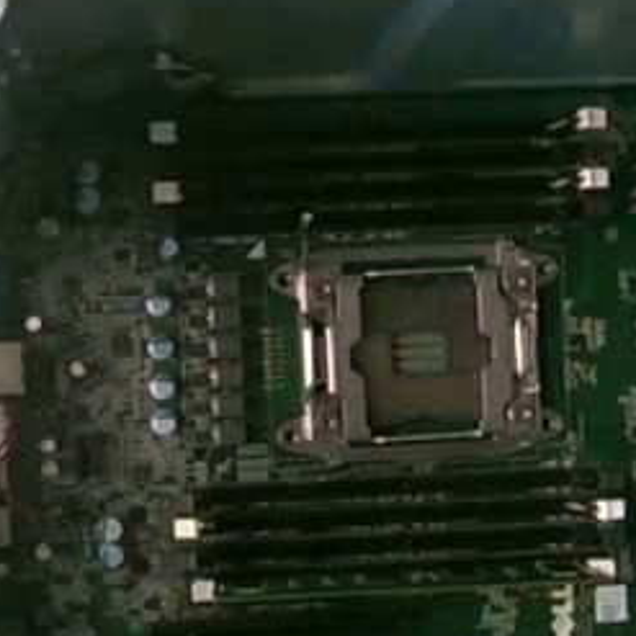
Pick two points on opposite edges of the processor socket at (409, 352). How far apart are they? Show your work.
Physical size ≈ 8.3 cm
Endpoints: (302, 356), (536, 348)
Apparent size = √((536 − 302)² + (356 − 348)²) = 234 px
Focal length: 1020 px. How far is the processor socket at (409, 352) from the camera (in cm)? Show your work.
Depth = focal length × physical size / apparent size = 1020 × 8.3 / 234 = 36.2 cm
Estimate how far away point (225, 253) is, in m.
0.36
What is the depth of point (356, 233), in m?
0.36
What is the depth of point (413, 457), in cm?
36.0
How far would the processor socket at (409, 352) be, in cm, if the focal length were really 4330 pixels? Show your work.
Depth = focal length × physical size / apparent size = 4330 × 8.3 / 234 = 153.6 cm
